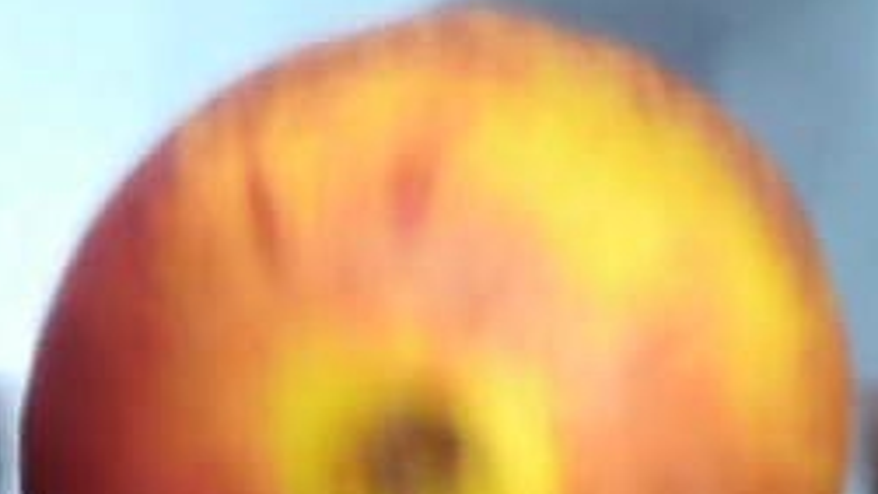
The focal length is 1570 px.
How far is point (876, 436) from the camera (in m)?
0.134
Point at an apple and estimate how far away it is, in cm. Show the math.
Location: (439, 397)
Endpoints: (25, 447), (849, 413)
Size in the image = sqrt((849 - 25)^2 + (447 - 413)^2) = 825 px
Physical size: about 5.9 cm
Depth = focal length * physical size / size in the image = 1570 * 5.9 / 825 = 11.2 cm
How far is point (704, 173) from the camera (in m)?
0.110
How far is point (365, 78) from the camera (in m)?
0.110
